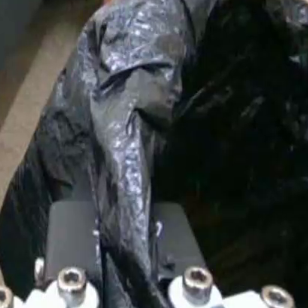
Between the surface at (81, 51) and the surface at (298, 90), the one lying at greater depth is the surface at (298, 90).
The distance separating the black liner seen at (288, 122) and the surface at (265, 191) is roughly 0.03 m.
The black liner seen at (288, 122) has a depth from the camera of 0.20 m.
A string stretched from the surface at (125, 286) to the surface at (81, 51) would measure 0.07 m.
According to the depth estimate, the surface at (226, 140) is 0.20 m from the camera.
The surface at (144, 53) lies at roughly 0.12 m from the camera.
